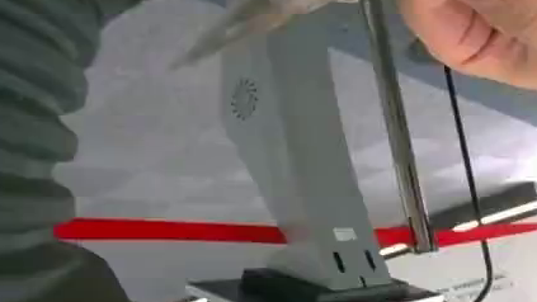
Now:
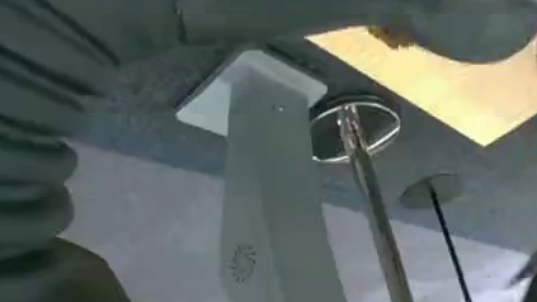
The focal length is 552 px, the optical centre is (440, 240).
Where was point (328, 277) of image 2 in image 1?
[331, 123]
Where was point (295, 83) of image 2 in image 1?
out of view
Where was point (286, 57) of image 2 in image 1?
out of view
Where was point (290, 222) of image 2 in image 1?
[295, 61]
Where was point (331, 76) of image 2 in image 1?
out of view
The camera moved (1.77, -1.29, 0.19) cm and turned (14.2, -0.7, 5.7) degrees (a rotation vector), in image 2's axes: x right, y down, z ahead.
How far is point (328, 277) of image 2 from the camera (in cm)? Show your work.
In image 1: (331, 123)
Lens distortion: small
With the camera's turn undone = (331, 123) rotated by (-14.2, 0.7, -5.7) degrees = (336, 272)
Shift in x = 336 - 328 = 8 px, too small to triangulate
Estimated depth: about 129.7 cm
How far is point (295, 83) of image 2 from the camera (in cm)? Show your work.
In image 1: out of view, so can't triangulate
Estimated depth: about 144.4 cm
